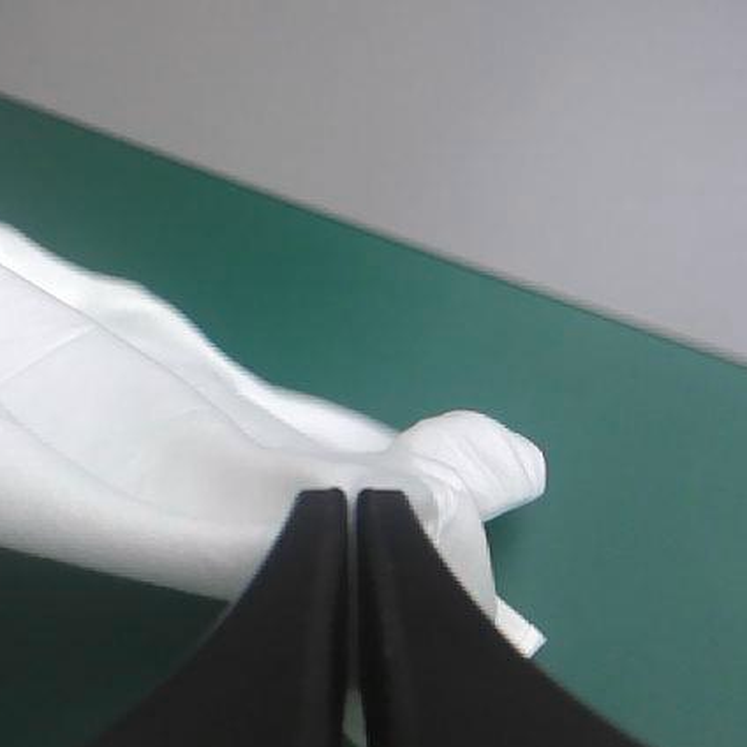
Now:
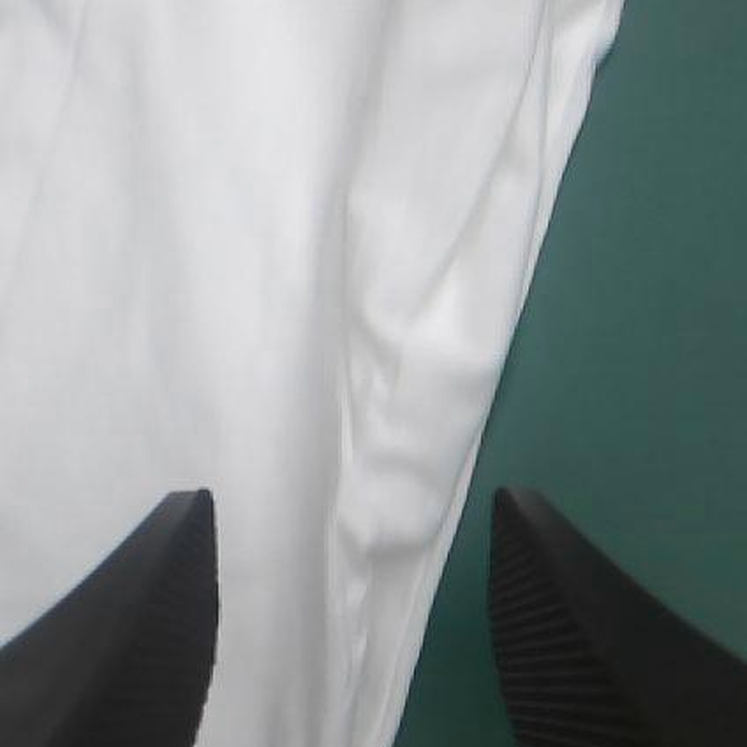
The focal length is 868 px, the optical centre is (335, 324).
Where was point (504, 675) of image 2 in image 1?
on the gripper
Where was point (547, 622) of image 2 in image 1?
on the gripper
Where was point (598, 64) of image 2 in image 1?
out of view
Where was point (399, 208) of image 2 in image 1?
out of view
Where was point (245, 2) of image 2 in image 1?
out of view
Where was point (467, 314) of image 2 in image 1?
out of view
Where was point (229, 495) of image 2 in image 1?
out of view
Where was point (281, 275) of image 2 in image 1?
out of view
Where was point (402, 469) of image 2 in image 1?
out of view
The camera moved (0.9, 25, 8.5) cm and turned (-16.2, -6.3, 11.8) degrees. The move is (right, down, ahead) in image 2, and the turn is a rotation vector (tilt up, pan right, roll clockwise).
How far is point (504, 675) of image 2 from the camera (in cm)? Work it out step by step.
Match in image 1: it moves with the camera, so can't triangulate
Depth ≈ 11.3 cm
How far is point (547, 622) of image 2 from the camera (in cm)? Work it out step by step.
Match in image 1: it moves with the camera, so can't triangulate
Depth ≈ 9.3 cm
